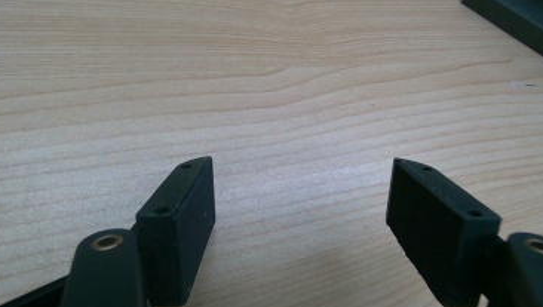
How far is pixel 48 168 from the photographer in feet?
0.362

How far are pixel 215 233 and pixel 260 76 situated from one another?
7.8 cm

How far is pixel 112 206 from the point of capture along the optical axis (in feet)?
0.357

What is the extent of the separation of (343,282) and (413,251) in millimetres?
37

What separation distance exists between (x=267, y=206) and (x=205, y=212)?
0.038 metres

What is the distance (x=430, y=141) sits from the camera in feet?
0.511

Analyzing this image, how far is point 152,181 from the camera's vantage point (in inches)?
4.59

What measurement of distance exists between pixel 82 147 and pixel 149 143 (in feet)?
0.076

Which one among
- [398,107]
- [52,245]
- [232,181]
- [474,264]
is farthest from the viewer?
[398,107]

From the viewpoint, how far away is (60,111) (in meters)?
0.122

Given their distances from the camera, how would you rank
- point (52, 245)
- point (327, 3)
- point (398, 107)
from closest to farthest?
point (52, 245) < point (398, 107) < point (327, 3)

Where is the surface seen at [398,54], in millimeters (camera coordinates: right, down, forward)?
(72, -57, 184)

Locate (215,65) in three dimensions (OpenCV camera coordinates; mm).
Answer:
(-26, -41, 150)

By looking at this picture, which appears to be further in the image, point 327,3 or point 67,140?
point 327,3

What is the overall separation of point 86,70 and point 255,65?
73 millimetres

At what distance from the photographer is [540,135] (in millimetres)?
176

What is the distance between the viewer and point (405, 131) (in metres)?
0.156

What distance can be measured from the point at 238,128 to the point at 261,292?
0.066 meters

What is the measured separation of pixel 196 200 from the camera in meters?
0.080

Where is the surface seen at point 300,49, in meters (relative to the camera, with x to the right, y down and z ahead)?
(0.015, -0.054, 0.168)

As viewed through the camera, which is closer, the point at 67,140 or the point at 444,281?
the point at 444,281

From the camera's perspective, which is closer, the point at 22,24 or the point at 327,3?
the point at 22,24

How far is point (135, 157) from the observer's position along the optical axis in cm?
12.0
